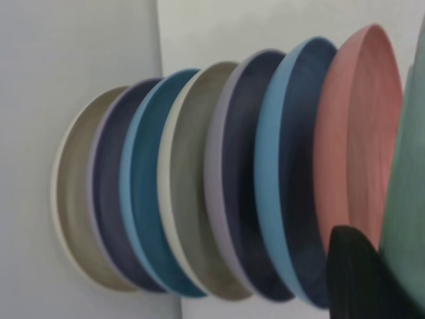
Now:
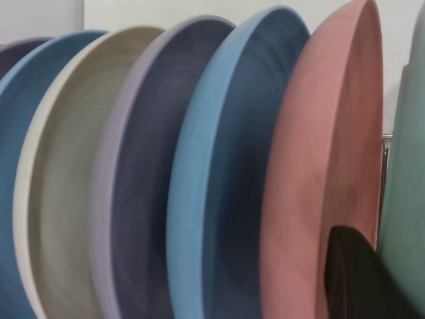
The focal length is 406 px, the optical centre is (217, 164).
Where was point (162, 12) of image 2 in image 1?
[221, 45]
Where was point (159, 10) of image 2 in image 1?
[219, 43]
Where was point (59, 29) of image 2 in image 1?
[143, 69]
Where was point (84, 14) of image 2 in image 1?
[161, 55]
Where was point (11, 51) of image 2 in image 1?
[132, 94]
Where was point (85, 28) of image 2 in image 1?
[162, 65]
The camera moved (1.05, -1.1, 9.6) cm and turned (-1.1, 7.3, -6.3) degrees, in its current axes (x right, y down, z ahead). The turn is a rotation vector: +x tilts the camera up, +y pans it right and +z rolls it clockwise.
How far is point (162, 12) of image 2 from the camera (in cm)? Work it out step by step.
In image 1: (221, 45)
Lens distortion: small
With the camera's turn undone = (221, 45) rotated by (1.1, -7.3, 6.3) degrees = (183, 34)
Disparity in y = 34 - 12 = 22 px
Pixels from centre = 34 - 164 = -130 px
Depth = (focal length × move down - pixels from centre × move ahead) / disparity = (406 × (-1.1) - (-130) × 9.6) / 22 = (-446.6 - (-1248)) / 22 = 801.4 / 22 = 36.4 cm
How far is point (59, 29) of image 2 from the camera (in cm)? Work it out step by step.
In image 1: (143, 69)
Lens distortion: small
With the camera's turn undone = (143, 69) rotated by (1.1, -7.3, 6.3) degrees = (99, 47)
Disparity in x = 99 - 59 = 40 px
Pixels from centre = 99 - 217 = -118 px
Depth = (focal length × move right - pixels from centre × move ahead) / disparity = (406 × 1.05 - (-118) × 9.6) / 40 = (426.3 - (-1132.8)) / 40 = 1559.1 / 40 = 39.0 cm
